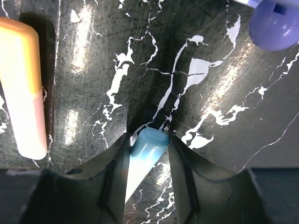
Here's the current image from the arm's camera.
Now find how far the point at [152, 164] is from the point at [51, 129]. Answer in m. Roughly 0.09 metres.
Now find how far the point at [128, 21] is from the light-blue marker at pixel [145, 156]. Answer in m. Roughly 0.09 metres.
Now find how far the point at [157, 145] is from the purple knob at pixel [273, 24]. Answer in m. Roughly 0.10 metres.
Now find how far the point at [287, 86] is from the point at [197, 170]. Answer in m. Roughly 0.09 metres.
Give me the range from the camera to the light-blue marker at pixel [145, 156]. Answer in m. Roughly 0.14 metres.
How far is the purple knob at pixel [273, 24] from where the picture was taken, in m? Roughly 0.06 metres.
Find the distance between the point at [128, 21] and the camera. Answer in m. Roughly 0.10 metres.
